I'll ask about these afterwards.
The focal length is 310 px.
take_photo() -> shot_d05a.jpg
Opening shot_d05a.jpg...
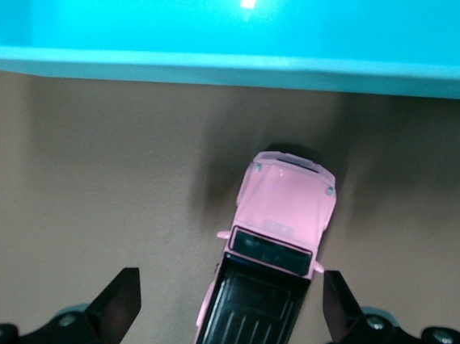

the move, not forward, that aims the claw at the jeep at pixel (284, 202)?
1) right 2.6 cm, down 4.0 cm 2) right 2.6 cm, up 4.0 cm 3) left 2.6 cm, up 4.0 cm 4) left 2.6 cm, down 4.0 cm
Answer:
2) right 2.6 cm, up 4.0 cm
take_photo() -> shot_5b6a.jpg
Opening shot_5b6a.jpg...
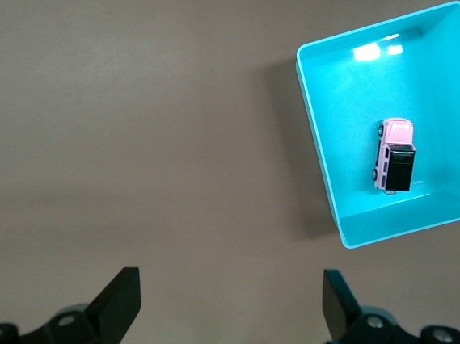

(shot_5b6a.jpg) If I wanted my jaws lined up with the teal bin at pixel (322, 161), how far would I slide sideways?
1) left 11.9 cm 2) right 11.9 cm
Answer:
2) right 11.9 cm
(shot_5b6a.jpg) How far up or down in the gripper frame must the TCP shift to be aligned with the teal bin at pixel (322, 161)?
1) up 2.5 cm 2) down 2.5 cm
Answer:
1) up 2.5 cm
